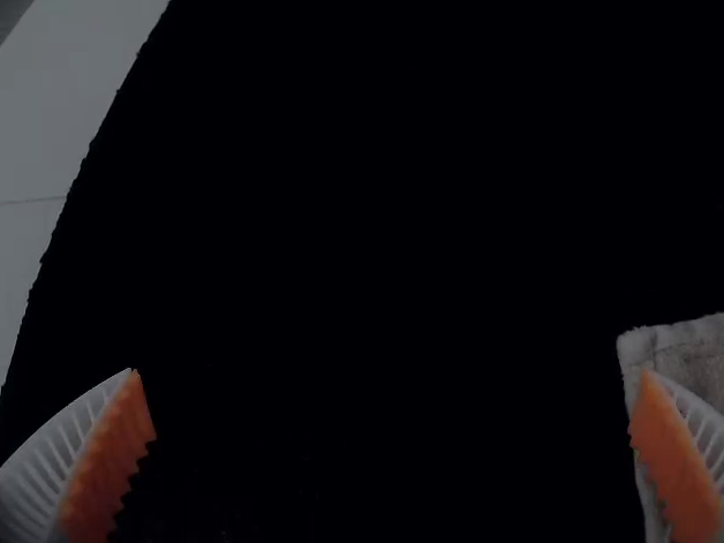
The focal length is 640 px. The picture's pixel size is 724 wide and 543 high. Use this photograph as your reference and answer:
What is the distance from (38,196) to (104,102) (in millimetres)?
76

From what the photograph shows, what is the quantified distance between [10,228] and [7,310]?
0.186ft

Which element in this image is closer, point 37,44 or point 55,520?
point 55,520

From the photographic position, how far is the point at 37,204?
0.33 meters

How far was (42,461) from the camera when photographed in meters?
0.10

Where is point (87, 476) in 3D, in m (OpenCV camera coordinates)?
(-0.050, 0.036, 0.098)

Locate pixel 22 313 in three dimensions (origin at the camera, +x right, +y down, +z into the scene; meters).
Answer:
(-0.183, 0.021, 0.291)

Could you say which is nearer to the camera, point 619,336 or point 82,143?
point 619,336

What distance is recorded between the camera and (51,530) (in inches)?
3.31

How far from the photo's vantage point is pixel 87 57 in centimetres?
39.3

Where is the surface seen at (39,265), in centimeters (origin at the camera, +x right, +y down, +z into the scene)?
(-17.8, -0.4, 30.5)

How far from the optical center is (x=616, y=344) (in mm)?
224

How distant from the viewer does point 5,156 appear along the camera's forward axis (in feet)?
1.16

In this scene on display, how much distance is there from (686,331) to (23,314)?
315 millimetres

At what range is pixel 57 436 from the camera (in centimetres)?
10.3

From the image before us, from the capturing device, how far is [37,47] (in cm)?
42.0

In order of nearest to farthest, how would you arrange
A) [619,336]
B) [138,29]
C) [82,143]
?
[619,336], [82,143], [138,29]

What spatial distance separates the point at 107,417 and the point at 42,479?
2.1cm

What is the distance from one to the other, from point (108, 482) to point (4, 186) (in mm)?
311

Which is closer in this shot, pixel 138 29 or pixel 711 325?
pixel 711 325

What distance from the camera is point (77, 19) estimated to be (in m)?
0.43

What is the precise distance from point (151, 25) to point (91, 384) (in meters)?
0.27

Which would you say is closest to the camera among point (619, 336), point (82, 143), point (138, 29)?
point (619, 336)
